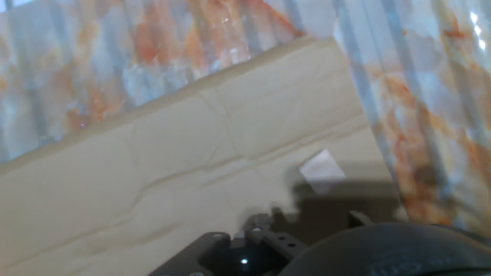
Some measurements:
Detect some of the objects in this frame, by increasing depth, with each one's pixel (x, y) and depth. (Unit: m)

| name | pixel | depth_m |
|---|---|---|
| white paper square | [321, 171] | 0.303 |
| brown cardboard sheet | [121, 195] | 0.336 |

